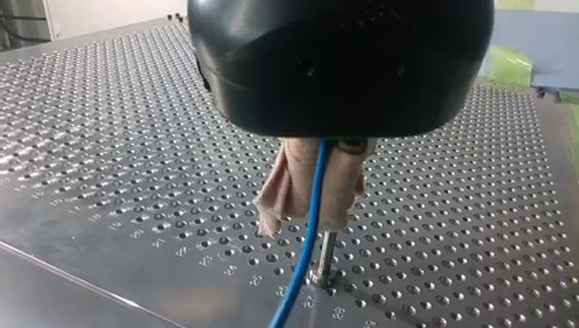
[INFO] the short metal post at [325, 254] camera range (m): 0.276
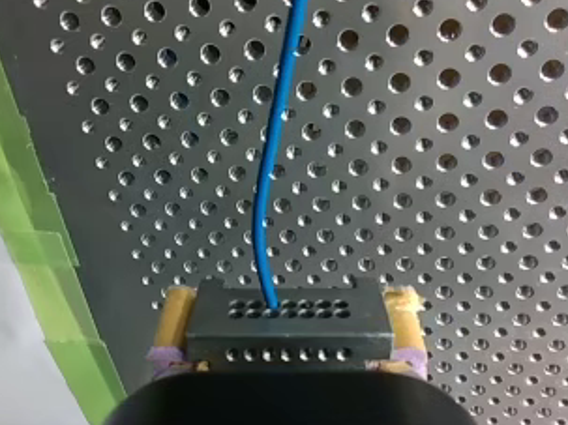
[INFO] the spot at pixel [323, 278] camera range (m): 0.311
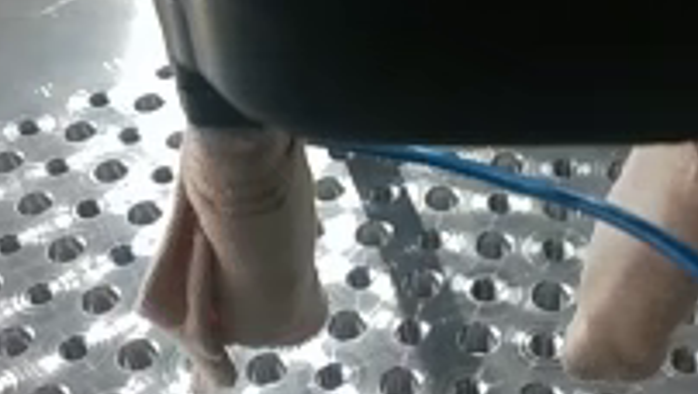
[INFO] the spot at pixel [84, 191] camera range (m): 0.263
